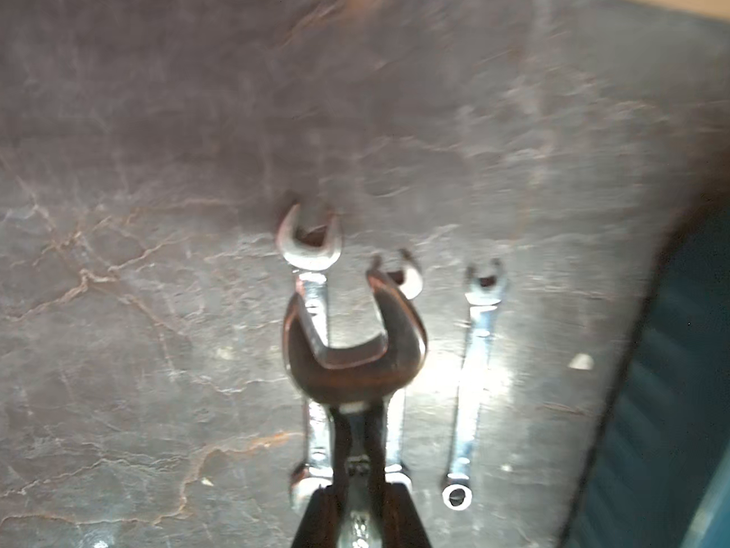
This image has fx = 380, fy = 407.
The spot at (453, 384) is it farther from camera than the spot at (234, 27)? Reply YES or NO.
YES
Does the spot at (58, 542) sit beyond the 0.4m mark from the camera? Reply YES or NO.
NO
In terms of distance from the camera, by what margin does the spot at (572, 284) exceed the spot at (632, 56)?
It's 0.023m deeper.
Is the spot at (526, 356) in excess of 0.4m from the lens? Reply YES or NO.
NO
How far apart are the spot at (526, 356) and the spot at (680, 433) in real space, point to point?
About 0.059m.
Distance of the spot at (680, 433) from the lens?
I'd say 0.129m.
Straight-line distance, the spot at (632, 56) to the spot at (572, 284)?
Approximately 0.083m.
